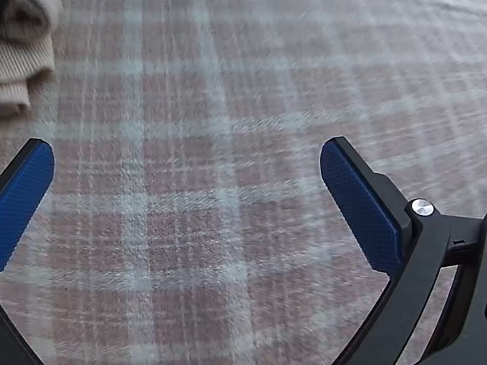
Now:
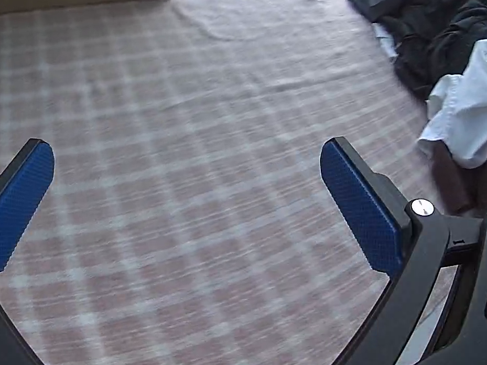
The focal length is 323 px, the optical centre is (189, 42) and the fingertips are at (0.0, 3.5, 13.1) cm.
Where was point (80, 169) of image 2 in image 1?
[240, 43]
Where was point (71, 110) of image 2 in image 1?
out of view
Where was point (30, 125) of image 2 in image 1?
out of view
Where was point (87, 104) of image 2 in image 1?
out of view
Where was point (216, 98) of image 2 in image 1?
out of view
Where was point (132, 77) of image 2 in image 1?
out of view
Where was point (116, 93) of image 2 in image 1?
out of view
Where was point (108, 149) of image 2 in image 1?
[275, 23]
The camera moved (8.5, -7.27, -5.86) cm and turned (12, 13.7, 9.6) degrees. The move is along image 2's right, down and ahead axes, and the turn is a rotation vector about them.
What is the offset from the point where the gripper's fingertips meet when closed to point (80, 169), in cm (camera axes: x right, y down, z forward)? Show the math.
Same point in image 1: (240, 43)
Lens distortion: too large to triangulate
Depth by eye ≈ 26.0 cm
Right of the camera ≈ -9.7 cm
Down from the camera ≈ 11.3 cm
From the fingertips = (right, down, depth) - fingertips = (-9.7, 11.3, 26.0) - (0.0, 3.5, 13.1) = (-9.7, 7.8, 12.9) cm
If I closed now, would that point be between the fingertips? no
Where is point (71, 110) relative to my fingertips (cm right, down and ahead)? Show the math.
Same point in image 1: out of view, so can't triangulate
Depth by eye ≈ 31.0 cm
Right of the camera ≈ -12.1 cm
Down from the camera ≈ 7.0 cm
From the fingertips = (right, down, depth) - fingertips = (-12.1, 7.0, 31.0) - (0.0, 3.5, 13.1) = (-12.1, 3.5, 17.9) cm
If I closed now, would that point be between the fingertips? no
